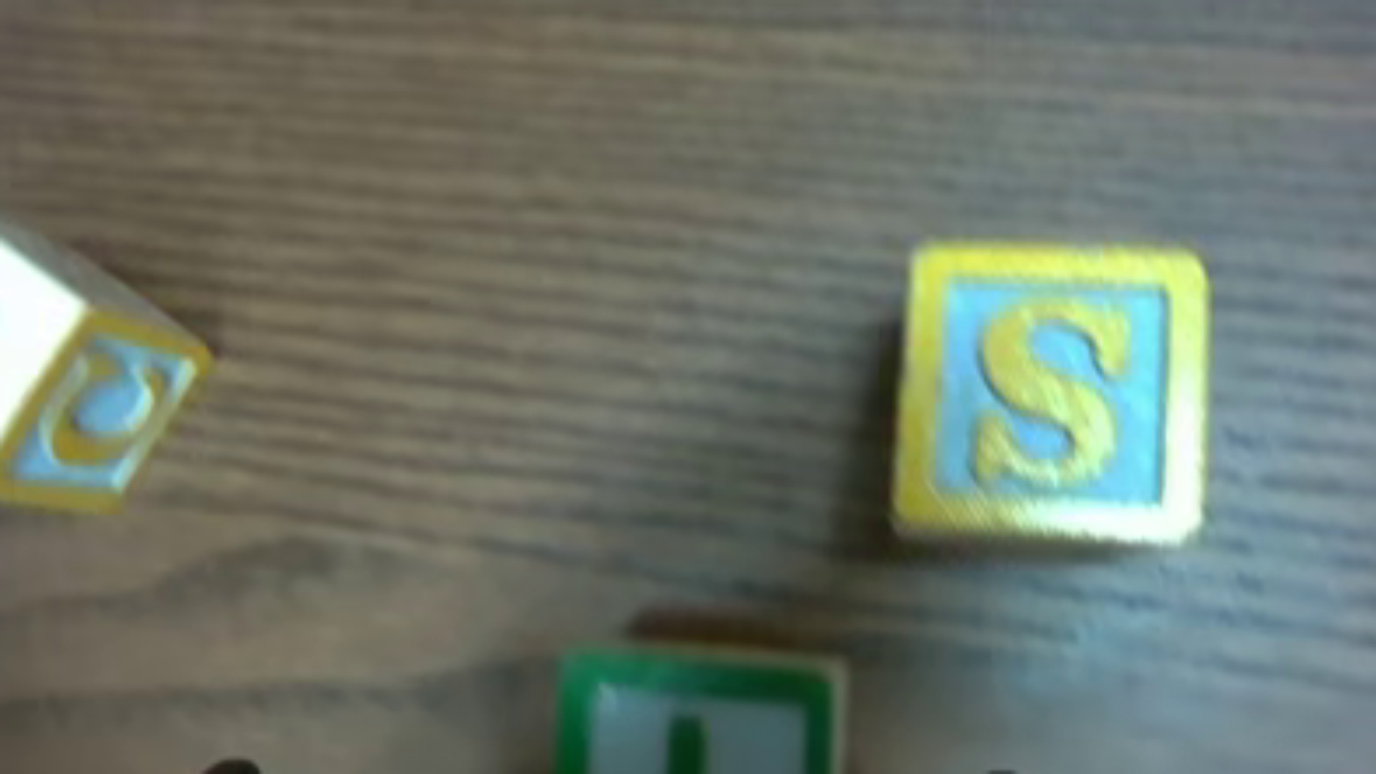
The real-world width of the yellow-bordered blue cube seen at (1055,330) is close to 3.0 cm.
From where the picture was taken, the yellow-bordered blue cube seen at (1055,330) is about 11.8 cm away.
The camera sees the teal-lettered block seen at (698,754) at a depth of 11.8 cm.
